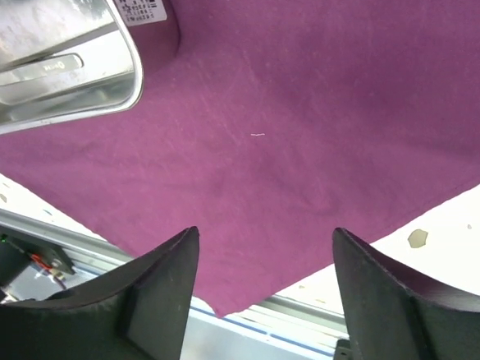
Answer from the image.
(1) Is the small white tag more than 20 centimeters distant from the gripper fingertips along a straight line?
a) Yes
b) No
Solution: b
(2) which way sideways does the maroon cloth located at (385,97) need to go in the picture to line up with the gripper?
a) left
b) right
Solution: a
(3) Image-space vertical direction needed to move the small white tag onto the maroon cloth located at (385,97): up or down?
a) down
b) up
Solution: a
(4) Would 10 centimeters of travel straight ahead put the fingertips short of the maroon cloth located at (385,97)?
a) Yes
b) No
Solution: b
